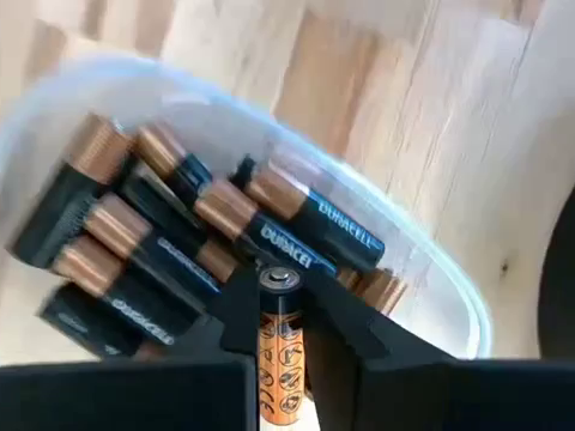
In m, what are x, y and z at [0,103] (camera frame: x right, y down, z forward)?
(-0.106, -0.042, 0.134)

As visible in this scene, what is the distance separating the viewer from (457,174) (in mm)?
170

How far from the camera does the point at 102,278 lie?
120 mm

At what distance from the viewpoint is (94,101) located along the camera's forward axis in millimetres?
140

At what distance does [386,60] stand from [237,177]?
7.8cm

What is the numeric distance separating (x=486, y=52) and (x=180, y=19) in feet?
0.404

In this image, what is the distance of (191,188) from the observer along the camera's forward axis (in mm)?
126

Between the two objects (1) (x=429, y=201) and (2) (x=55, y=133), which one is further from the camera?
(1) (x=429, y=201)

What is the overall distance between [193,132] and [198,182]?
0.031 meters

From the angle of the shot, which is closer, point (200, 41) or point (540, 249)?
point (200, 41)

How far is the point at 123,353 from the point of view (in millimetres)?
127

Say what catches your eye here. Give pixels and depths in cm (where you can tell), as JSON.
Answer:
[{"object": "clear tub", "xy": [216, 228]}, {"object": "orange-and-black battery", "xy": [277, 348], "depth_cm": 9.4}]

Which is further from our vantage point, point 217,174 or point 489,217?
point 489,217

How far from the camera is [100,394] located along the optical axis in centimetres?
3.4

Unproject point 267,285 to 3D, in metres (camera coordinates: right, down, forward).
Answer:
(-0.005, 0.016, 0.090)

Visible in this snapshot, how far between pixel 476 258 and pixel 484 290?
16 millimetres

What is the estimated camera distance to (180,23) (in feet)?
0.466

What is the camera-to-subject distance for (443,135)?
0.548ft
